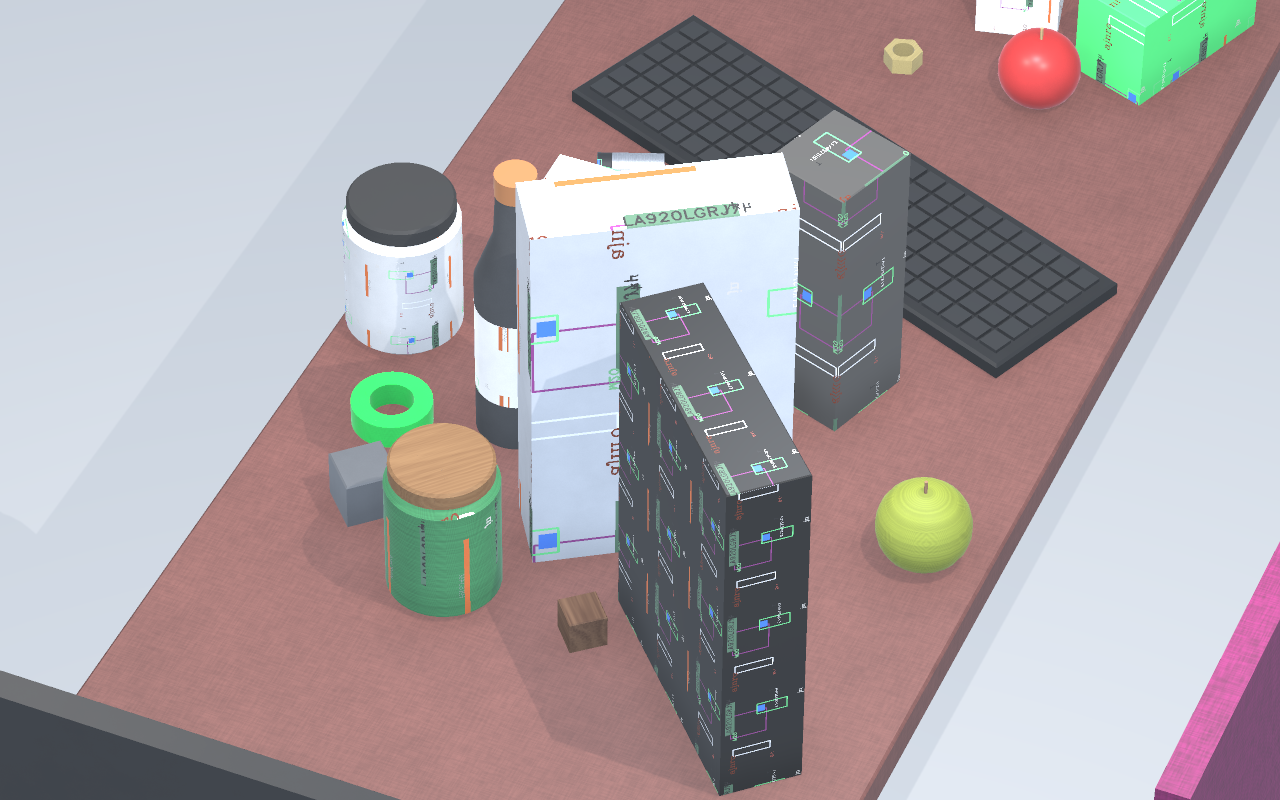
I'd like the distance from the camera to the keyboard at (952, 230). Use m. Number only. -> 4.29
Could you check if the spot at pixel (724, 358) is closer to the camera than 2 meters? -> No
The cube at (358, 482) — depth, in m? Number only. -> 4.05
